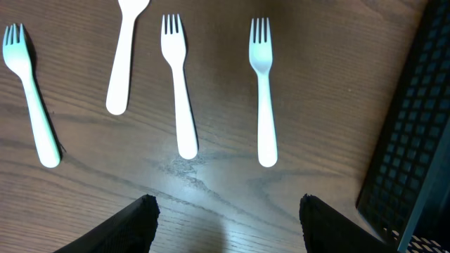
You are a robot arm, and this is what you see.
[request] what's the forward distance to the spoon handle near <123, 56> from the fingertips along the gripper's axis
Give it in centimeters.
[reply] Approximately 18.4 cm.
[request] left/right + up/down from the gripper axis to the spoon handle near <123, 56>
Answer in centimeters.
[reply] Left by 11.2 cm / up by 3.2 cm.
